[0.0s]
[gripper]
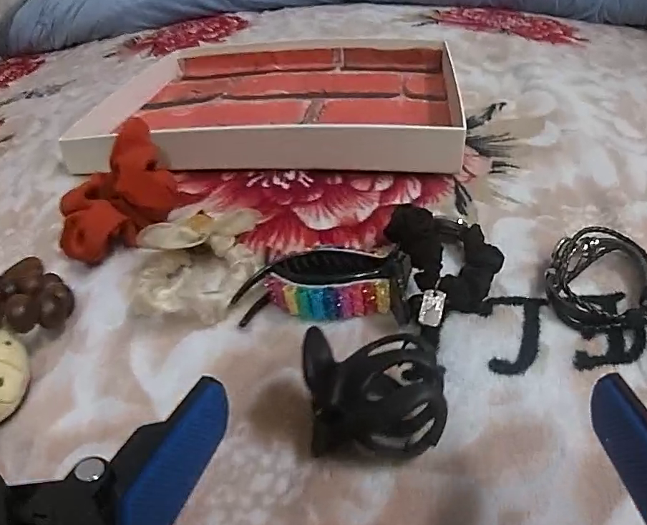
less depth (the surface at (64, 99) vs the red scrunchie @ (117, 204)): The red scrunchie @ (117, 204)
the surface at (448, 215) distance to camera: 0.259 metres
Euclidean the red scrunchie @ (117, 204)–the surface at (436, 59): 0.368 metres
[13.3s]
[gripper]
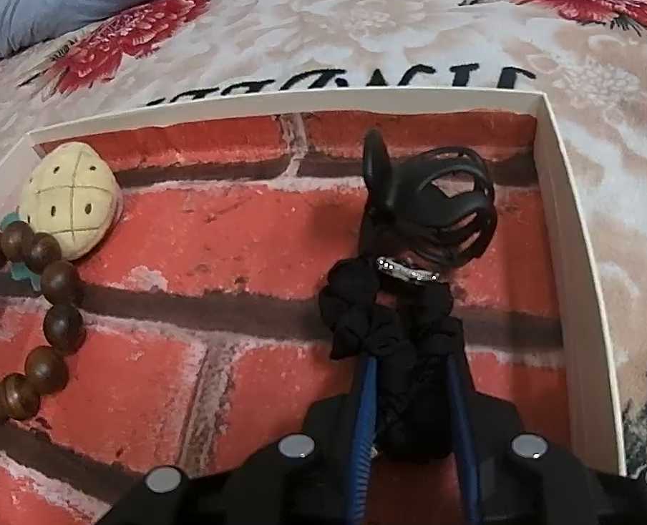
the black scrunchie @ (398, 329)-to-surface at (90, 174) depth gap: 0.064 metres
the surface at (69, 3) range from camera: 0.548 metres
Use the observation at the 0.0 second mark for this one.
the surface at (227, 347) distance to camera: 0.198 metres
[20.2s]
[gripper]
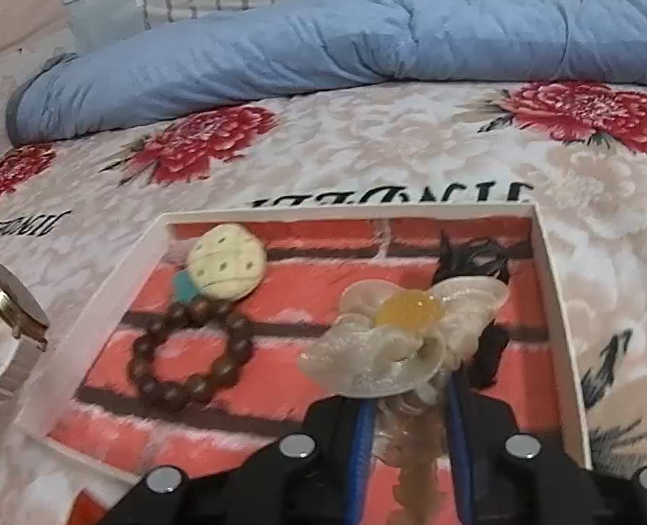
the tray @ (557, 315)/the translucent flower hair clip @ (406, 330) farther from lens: The tray
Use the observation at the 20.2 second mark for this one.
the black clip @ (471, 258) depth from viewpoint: 0.261 metres
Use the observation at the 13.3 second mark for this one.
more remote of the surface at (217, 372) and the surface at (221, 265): The surface at (221, 265)
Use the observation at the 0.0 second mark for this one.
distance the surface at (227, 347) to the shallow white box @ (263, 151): 0.150 metres
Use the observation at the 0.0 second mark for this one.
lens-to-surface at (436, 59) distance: 0.441 metres
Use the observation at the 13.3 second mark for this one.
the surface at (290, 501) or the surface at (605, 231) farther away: The surface at (605, 231)
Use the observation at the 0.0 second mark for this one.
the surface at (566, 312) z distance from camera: 0.184 metres
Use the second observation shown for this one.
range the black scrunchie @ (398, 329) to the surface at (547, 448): 0.062 metres
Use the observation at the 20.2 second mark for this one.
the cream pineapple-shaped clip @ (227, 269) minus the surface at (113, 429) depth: 0.054 metres
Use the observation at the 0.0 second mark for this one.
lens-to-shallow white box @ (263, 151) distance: 0.295 metres
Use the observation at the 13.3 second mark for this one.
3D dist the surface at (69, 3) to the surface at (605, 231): 0.790 metres
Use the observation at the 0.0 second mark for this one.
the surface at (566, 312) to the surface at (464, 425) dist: 0.079 metres
